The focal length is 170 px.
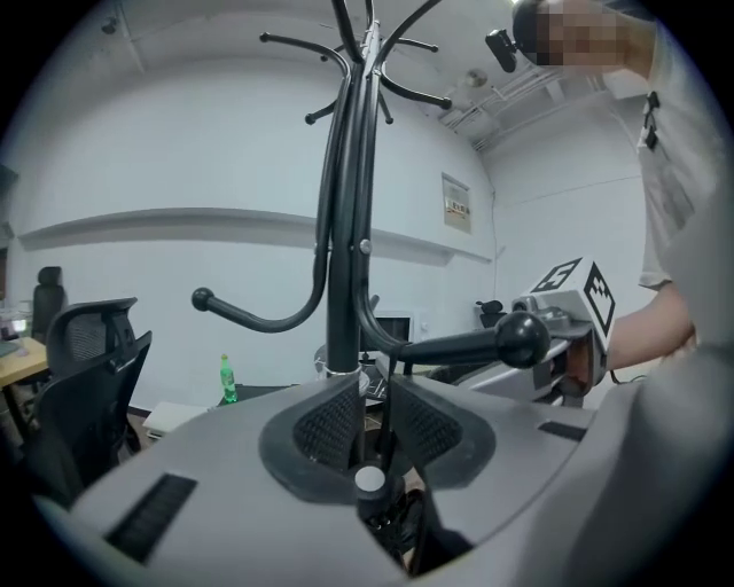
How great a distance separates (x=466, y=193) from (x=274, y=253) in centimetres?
191.5

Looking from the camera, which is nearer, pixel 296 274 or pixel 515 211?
pixel 296 274

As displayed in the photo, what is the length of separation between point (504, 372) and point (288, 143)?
1416mm

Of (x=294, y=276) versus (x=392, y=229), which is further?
(x=392, y=229)

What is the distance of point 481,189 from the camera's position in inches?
66.22

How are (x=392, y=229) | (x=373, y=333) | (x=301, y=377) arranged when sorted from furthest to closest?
(x=392, y=229), (x=301, y=377), (x=373, y=333)

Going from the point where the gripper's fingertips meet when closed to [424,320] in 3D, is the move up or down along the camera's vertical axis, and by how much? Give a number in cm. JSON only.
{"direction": "down", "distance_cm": 9.1}

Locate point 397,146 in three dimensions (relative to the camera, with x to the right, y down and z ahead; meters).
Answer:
(0.229, -1.220, 1.187)

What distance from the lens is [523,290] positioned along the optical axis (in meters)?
1.467

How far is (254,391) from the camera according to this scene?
0.771 m

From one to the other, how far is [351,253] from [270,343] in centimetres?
104.6

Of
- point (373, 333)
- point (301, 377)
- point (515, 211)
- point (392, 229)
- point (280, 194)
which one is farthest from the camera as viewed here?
point (515, 211)

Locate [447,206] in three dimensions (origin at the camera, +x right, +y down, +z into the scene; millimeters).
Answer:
(728, -796, 1447)

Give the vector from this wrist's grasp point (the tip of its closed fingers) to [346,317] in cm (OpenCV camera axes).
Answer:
(-2.7, -3.2, 3.3)

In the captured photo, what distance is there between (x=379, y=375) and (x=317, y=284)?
0.633 metres

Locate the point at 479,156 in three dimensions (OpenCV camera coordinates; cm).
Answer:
(148.0, -182.9, 174.3)

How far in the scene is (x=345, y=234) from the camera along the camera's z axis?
138mm

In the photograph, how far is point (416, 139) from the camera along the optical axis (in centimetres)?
127.7

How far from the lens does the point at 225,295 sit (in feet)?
2.819

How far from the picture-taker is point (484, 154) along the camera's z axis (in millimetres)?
1726

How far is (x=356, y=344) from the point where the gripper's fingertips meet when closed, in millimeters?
46

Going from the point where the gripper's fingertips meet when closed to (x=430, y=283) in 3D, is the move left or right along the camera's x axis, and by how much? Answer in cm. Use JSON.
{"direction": "right", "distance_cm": 52.7}

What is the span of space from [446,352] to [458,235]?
5.605 ft

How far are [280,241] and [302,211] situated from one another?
0.772 ft

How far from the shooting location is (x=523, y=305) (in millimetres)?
141

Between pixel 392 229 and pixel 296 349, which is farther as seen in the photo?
pixel 392 229

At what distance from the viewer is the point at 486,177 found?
176.6 cm
